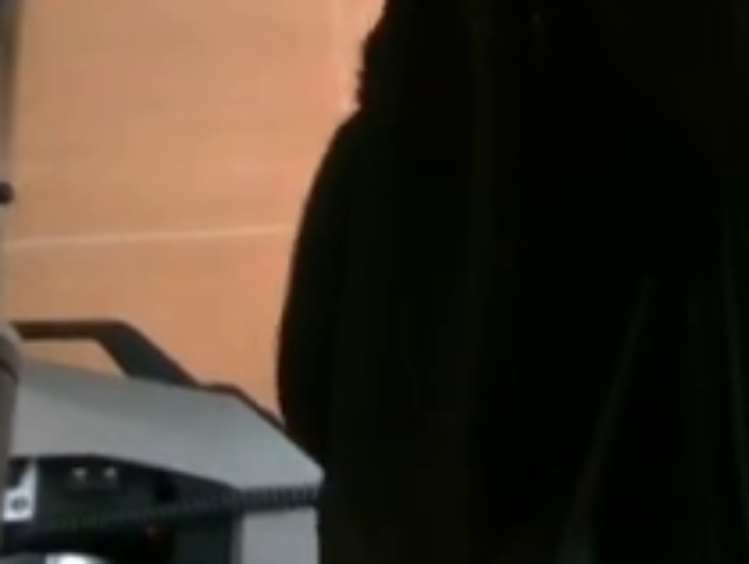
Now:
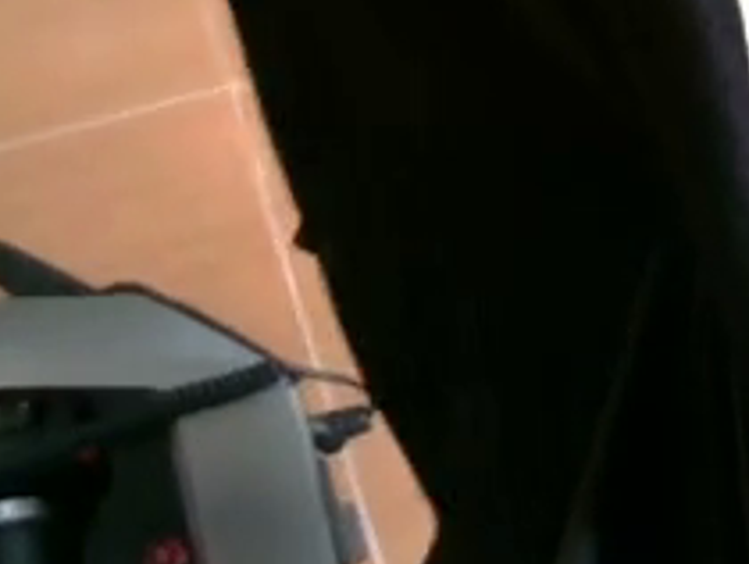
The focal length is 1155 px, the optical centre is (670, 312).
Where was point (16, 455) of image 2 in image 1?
[92, 516]
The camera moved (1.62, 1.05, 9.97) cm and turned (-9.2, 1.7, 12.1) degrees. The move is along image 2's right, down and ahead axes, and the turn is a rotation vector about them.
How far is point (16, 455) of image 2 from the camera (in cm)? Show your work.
Match in image 1: (92, 516)
Lens distortion: small
Without the rotation = (92, 516) rotated by (9.2, -1.7, -12.1) degrees = (99, 450)
Disparity in x = 99 − 16 = 83 px
Pixels from centre = 99 − 670 = -571 px
Depth = (focal length × move right − pixels from centre × move ahead) ÷ disparity = (1155 × 1.62 − (-571) × 9.97) ÷ 83 = (1871.1 − (-5692.87)) ÷ 83 = 7563.97 ÷ 83 = 91.1 cm
